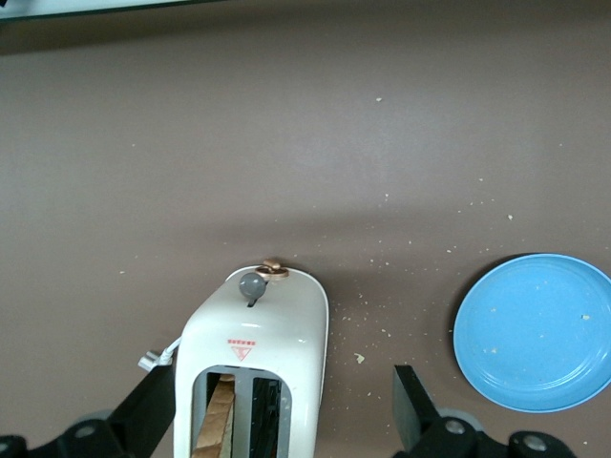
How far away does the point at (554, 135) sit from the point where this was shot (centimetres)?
Looks like 42.2 cm.

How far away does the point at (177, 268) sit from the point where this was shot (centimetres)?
Looks like 48.0 cm.

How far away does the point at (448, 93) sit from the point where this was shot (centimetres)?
Looks like 42.4 cm.

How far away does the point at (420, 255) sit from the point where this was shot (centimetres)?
Looks like 45.4 cm.

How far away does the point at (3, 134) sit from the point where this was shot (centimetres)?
Looks like 47.0 cm.

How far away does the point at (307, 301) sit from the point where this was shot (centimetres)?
Looks like 37.8 cm.

